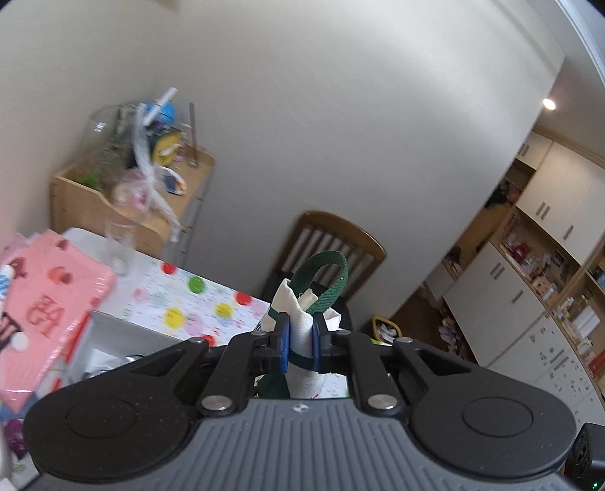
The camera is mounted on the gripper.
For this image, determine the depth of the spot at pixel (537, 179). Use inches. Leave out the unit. 73.3
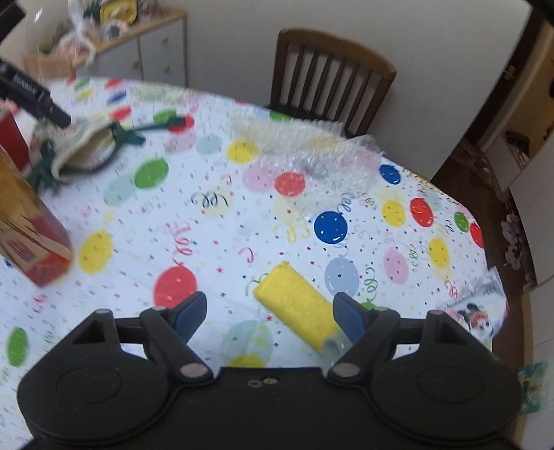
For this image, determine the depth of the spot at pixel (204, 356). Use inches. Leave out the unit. 7.5
